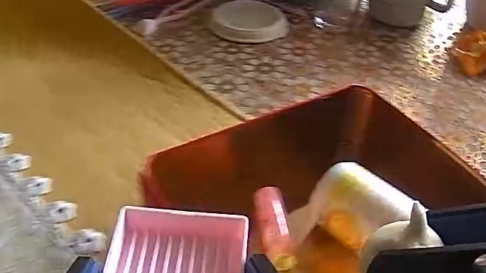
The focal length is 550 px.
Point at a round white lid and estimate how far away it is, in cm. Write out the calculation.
Position in the image: (243, 20)
Edge pixels: (209, 21), (286, 21)
Apparent size = 286 - 209 = 77 px
True size ≈ 8.3 cm
Depth = focal length * true size / apparent size = 550 * 8.3 / 77 = 59.3 cm
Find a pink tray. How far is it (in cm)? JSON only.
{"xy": [174, 266], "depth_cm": 15.8}
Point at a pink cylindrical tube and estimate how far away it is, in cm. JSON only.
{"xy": [272, 226], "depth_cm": 33.7}
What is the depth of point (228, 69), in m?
0.529
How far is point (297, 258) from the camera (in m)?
0.330
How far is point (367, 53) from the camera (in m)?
0.541
